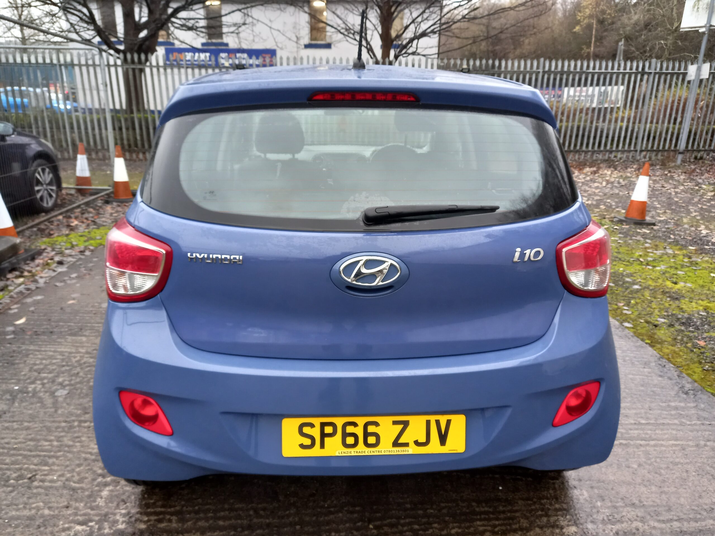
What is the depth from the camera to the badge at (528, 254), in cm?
137.7
